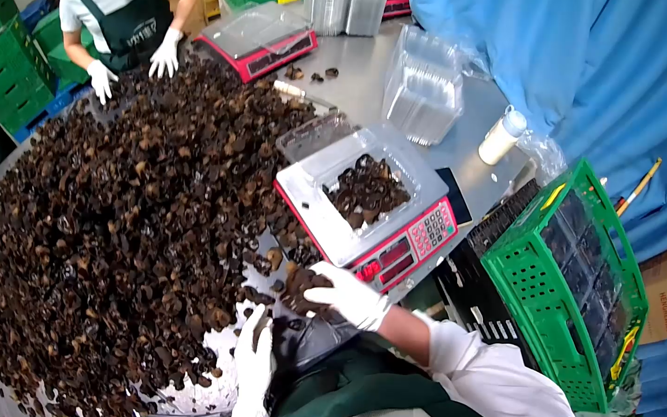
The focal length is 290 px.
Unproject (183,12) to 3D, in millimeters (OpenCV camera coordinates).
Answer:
(-505, -678, 720)

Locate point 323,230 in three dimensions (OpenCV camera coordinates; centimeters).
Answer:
(-1.9, 4.1, 53.2)

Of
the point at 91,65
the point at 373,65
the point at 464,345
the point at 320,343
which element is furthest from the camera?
the point at 373,65

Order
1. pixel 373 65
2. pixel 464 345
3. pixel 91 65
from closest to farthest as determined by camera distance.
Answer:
1. pixel 464 345
2. pixel 91 65
3. pixel 373 65

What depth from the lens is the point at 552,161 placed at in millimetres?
738

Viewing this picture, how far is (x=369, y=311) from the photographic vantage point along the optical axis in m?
0.386

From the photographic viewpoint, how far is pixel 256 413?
1.092ft

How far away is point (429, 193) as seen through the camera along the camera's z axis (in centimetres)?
57.2

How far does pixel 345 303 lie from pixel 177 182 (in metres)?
0.406

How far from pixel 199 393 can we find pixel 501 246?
2.372 ft

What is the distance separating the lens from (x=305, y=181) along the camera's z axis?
537mm

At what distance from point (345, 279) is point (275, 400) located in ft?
1.055

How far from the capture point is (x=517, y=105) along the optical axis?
0.946m

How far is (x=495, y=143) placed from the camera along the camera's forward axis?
71.1cm

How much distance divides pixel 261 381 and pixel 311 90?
75.9cm

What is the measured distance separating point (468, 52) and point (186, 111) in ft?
3.390

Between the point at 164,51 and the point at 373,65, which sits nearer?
the point at 164,51

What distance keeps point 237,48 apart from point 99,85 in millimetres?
508

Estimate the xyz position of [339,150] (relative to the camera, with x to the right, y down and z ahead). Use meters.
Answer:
(0.013, -0.113, 0.556)

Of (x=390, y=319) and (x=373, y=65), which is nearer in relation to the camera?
(x=390, y=319)

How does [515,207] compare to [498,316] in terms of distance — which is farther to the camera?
[515,207]

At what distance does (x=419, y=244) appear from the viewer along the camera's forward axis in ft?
1.903

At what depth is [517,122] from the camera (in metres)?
0.624
